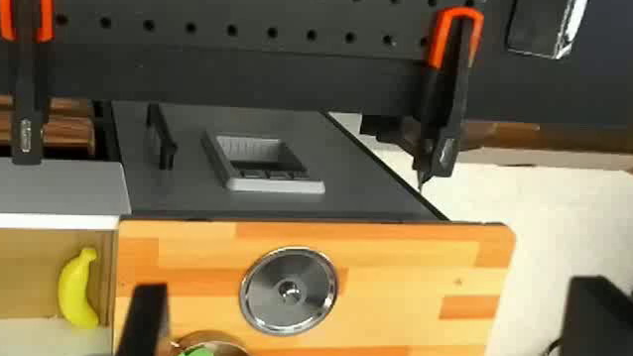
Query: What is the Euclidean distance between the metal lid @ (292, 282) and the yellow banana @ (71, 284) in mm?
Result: 235
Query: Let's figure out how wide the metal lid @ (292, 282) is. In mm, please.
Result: 97
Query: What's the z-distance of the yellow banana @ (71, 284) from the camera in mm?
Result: 766
